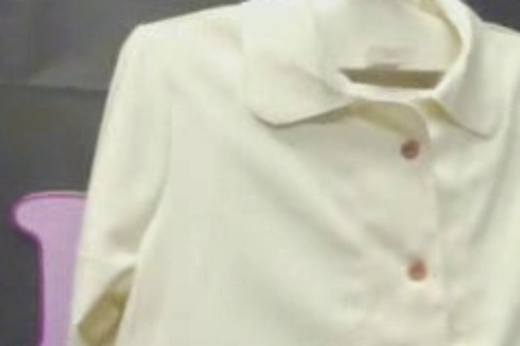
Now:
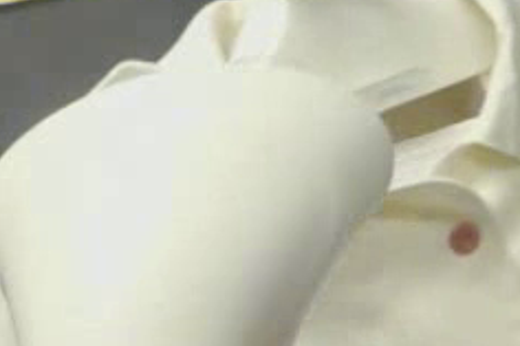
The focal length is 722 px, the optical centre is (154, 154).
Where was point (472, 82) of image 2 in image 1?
[438, 72]
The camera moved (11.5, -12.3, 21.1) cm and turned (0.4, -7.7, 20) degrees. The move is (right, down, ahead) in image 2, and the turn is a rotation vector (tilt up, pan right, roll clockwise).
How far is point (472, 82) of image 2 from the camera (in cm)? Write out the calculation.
In image 1: (438, 72)
Lens distortion: too large to triangulate
Depth ≈ 34.2 cm
